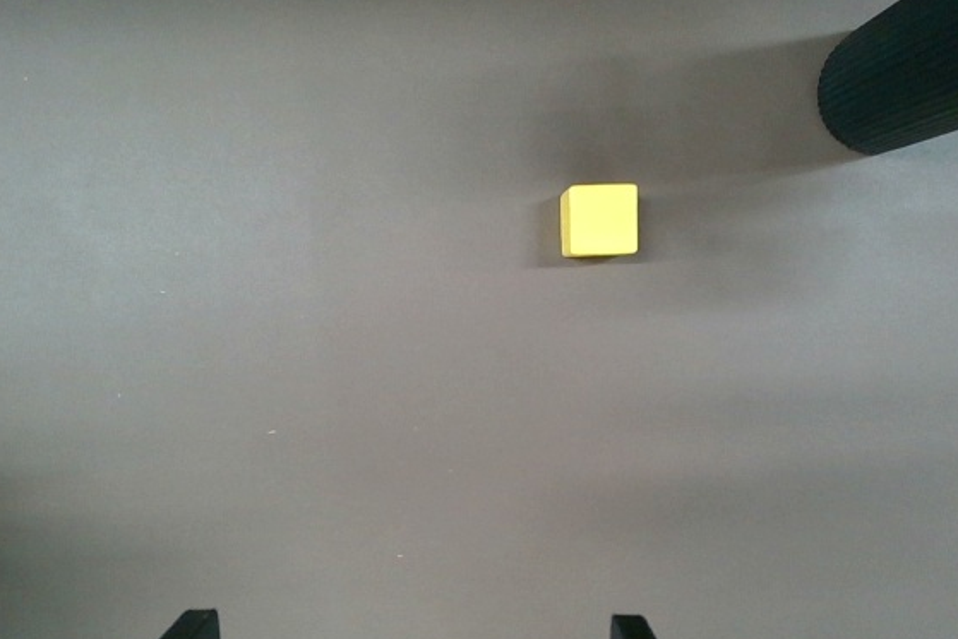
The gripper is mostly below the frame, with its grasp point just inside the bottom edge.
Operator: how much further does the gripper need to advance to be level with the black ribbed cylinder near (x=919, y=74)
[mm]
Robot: 261
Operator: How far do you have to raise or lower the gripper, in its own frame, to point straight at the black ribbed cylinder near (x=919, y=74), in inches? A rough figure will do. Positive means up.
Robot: 9
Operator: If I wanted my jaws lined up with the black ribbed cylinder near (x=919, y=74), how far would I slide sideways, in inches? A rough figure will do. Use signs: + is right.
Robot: 11
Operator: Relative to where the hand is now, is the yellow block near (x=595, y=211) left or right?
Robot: right
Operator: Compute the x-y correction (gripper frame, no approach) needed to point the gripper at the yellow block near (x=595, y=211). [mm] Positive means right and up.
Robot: (107, 151)
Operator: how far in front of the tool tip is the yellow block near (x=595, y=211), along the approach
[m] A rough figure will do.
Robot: 0.33
